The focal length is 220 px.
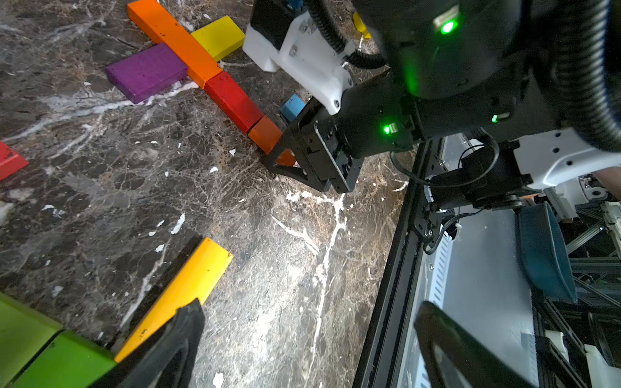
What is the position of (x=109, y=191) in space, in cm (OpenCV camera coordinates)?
(-15.5, 0.2, 17.2)

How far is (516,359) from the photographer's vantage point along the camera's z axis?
455 mm

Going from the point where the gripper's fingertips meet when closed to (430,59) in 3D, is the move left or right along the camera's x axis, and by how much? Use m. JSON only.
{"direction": "right", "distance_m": 0.050}

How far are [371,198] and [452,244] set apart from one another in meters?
0.226

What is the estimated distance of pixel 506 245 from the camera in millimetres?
579

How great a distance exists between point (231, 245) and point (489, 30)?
218 millimetres

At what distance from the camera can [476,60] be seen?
0.286ft

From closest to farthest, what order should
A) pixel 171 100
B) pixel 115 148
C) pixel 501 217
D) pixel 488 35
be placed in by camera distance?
pixel 488 35
pixel 115 148
pixel 171 100
pixel 501 217

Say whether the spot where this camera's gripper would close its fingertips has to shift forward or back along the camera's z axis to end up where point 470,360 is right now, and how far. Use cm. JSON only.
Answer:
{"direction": "back", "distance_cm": 3.1}

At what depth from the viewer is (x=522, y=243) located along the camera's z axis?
0.612 meters

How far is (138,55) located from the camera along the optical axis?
0.196 metres

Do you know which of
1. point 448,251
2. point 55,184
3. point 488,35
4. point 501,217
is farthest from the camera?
point 501,217

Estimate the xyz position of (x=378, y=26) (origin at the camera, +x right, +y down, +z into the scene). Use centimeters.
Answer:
(2.8, -5.7, 8.3)

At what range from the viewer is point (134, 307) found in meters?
0.163

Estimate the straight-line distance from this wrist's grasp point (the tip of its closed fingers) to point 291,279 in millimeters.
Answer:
147

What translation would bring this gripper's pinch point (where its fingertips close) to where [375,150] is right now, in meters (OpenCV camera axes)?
(0.058, -0.079, 0.083)

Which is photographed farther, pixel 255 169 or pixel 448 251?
pixel 448 251

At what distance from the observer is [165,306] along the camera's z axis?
0.528 feet

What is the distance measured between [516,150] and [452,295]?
246 millimetres

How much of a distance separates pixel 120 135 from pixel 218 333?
18.0 centimetres

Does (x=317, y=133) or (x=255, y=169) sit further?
(x=255, y=169)

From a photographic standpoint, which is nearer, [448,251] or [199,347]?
[199,347]

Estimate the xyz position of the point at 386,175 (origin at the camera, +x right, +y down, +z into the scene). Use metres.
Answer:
(0.140, -0.021, 0.376)

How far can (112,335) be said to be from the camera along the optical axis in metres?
0.153

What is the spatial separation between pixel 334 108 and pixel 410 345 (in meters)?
0.316

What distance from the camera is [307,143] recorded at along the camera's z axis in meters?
0.167

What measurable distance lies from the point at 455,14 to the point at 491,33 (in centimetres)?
1.9
